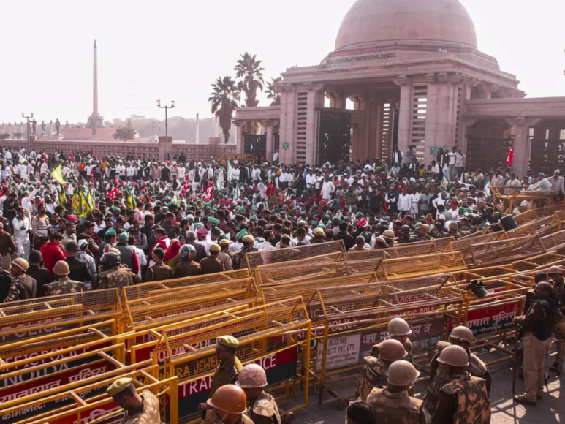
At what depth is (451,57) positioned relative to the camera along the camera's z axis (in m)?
23.9

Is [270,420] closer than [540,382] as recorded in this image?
Yes

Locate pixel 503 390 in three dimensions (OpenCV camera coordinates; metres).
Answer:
(2.87, 2.32, 7.17)

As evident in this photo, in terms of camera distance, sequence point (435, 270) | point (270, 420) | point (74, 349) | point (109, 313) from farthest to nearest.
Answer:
point (435, 270) > point (109, 313) > point (74, 349) > point (270, 420)

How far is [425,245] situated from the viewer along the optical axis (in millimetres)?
10126

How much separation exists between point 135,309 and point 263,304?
5.36 feet

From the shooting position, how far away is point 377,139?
3325 centimetres

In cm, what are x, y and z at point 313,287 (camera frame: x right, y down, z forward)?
(43, 108, 766)

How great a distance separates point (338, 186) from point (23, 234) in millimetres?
11306

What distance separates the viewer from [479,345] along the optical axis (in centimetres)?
787

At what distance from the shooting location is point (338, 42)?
32.5m

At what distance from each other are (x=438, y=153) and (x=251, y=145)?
1414cm

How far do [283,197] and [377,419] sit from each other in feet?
54.2

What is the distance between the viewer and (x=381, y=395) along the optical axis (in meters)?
4.28

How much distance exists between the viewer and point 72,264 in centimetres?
790

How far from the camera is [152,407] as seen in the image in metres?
3.73

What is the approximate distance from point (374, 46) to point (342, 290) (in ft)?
83.7

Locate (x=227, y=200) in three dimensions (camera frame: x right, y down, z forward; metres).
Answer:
(-1.78, -0.37, 17.19)

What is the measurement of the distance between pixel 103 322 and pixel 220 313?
1.32 metres

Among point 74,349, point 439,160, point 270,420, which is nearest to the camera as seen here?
point 270,420

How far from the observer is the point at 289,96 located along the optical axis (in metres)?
28.9

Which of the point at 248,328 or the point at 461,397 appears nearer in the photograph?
the point at 461,397

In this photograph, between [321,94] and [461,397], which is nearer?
[461,397]
